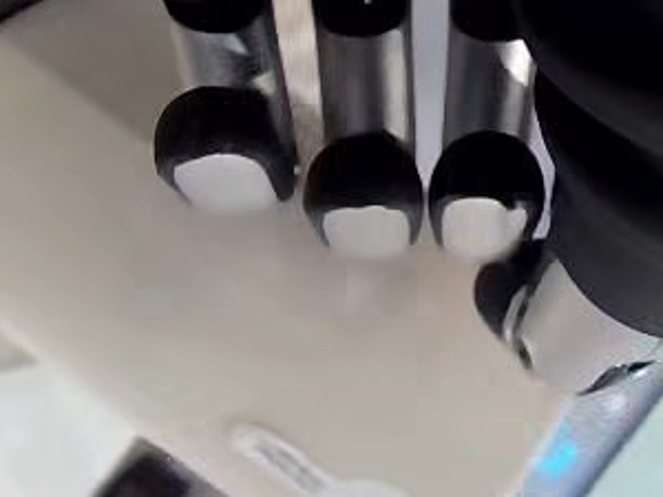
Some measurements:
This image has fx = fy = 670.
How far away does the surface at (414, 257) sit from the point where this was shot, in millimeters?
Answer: 141
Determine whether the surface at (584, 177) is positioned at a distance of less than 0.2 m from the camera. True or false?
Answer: true
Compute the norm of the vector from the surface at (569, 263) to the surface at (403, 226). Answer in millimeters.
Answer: 36
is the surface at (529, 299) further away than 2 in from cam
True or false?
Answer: true
